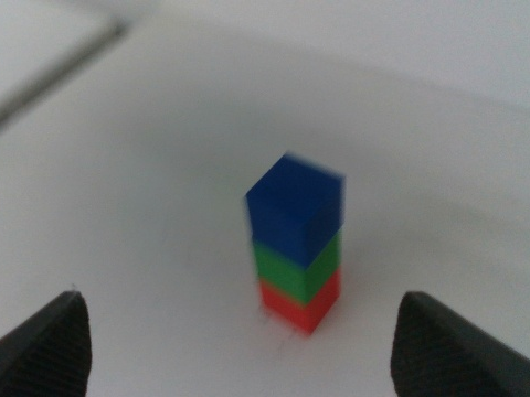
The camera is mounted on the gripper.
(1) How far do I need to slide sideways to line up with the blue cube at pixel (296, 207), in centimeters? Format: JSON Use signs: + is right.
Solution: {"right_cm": 4.8}
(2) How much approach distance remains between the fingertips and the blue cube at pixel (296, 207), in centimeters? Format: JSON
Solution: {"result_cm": 20.9}
